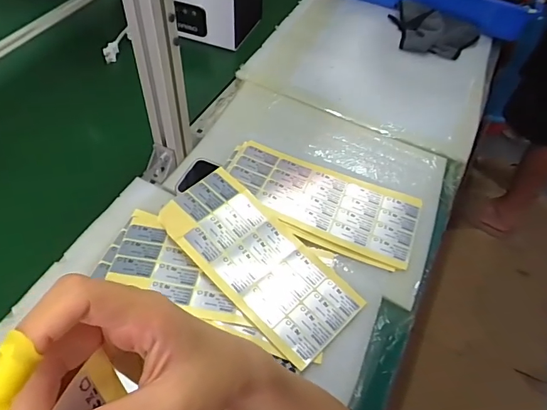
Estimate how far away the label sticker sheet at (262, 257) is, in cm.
54.5
